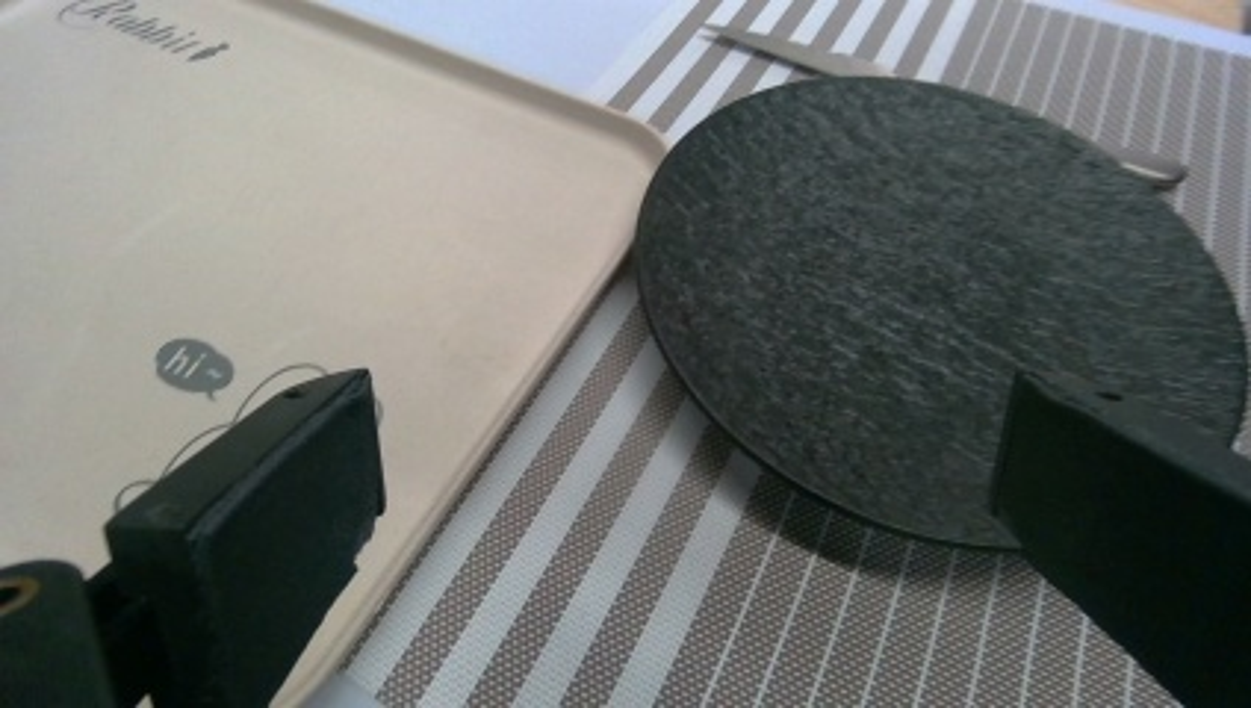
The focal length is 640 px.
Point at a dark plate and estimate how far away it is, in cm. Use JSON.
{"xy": [901, 246], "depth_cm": 24.6}
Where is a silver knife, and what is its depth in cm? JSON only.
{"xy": [1166, 169], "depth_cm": 28.5}
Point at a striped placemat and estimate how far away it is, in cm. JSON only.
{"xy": [635, 579], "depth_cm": 19.3}
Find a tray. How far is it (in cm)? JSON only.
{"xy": [311, 202], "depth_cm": 27.0}
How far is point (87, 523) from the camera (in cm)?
19.8
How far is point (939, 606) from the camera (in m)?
0.19
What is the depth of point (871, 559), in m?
0.20
